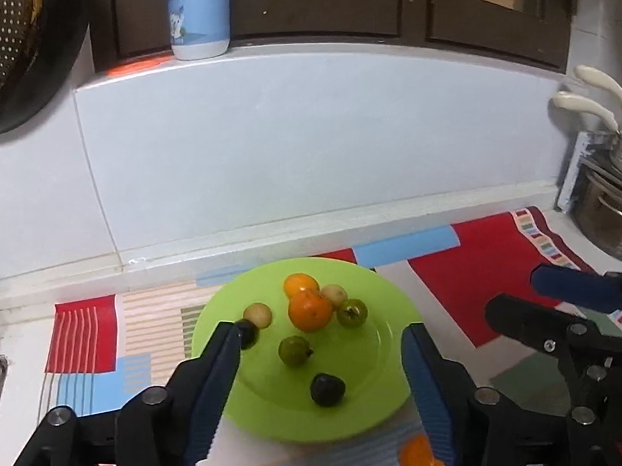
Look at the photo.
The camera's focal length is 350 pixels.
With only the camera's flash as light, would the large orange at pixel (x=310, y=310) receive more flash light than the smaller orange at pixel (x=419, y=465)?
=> no
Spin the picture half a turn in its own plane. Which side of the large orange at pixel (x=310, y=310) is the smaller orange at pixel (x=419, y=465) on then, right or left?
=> left
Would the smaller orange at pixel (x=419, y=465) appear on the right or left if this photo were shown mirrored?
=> left
